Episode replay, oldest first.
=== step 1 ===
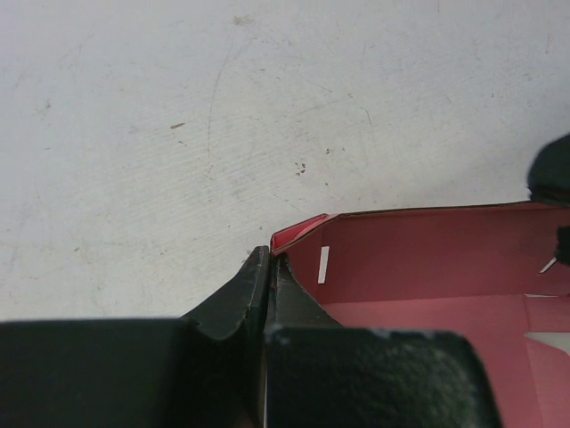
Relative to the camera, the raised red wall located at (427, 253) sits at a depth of 22.2 centimeters.
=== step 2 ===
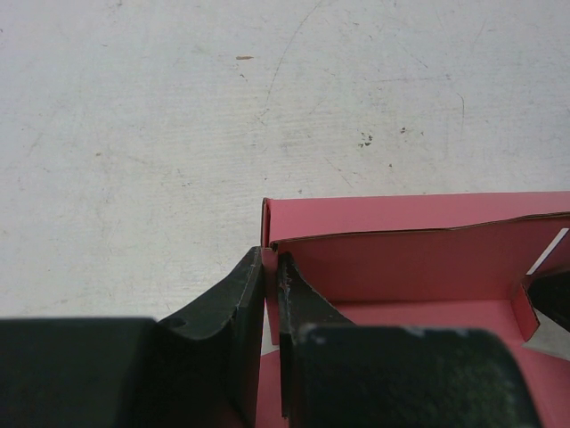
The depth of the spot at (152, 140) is 23.2 centimeters.
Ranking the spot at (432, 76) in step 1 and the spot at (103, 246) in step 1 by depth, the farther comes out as the spot at (432, 76) in step 1.
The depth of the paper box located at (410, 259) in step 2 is 14.2 centimeters.
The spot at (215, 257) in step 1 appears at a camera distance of 24.5 centimeters.
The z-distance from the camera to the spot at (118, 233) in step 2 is 20.8 centimeters.
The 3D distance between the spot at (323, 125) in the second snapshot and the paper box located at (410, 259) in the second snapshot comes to 12.1 centimeters.
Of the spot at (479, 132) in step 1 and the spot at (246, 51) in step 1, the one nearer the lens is the spot at (479, 132) in step 1.
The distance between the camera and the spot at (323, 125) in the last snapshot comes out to 23.1 centimeters.
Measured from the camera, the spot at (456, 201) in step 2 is 12.7 centimeters away.
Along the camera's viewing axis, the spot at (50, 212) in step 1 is 26.7 centimeters out.
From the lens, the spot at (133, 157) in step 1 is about 28.1 centimeters away.
